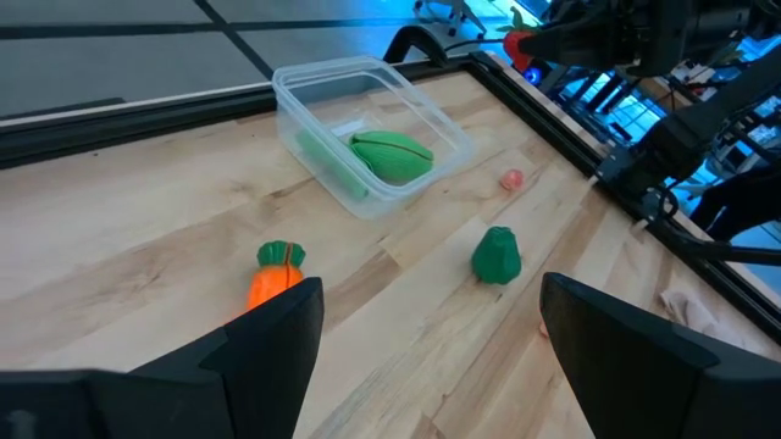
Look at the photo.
hand lateral shift for the orange toy carrot @ (281, 255) ... 0.091 meters left.
the orange toy carrot @ (281, 255) approach depth from fingertips ... 0.162 meters.
